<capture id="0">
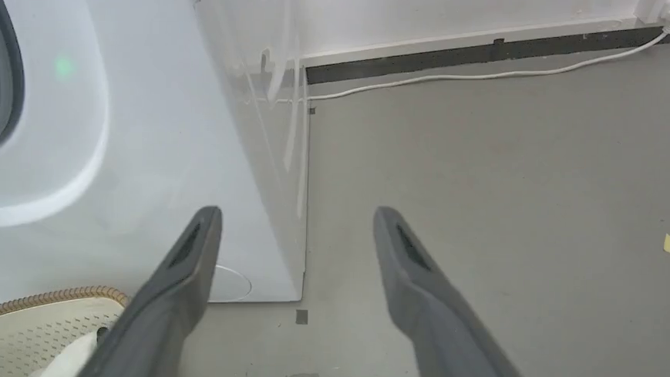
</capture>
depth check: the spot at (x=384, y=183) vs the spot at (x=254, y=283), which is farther The spot at (x=384, y=183) sits farther back.
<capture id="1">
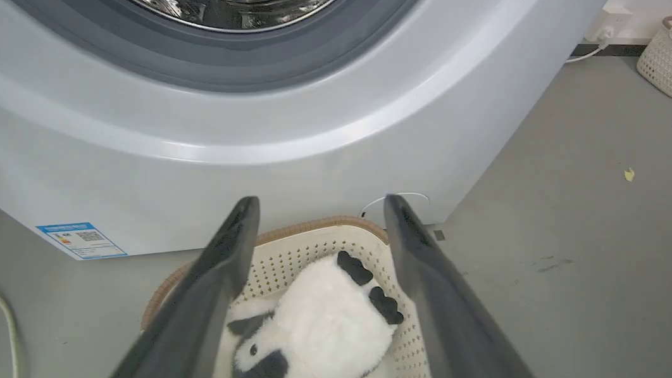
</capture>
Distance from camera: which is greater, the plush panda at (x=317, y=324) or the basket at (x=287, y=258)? Farther: the basket
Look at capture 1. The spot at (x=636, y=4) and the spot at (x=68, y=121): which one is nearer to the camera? The spot at (x=68, y=121) is in front.
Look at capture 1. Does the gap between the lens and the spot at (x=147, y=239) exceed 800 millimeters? no
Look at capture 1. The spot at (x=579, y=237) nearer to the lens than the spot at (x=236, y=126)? no
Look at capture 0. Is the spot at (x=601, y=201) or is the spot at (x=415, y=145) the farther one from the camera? The spot at (x=415, y=145) is more distant.
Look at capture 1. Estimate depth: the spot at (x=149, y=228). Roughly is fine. The spot at (x=149, y=228) sits about 417 millimeters away.
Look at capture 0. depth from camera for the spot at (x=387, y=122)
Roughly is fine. 758 millimeters or so.
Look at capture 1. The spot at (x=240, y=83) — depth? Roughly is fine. Close to 280 millimeters.
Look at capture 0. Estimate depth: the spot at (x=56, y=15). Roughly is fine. Depth: 219 millimeters.
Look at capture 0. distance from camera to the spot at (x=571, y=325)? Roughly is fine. Its depth is about 488 millimeters.
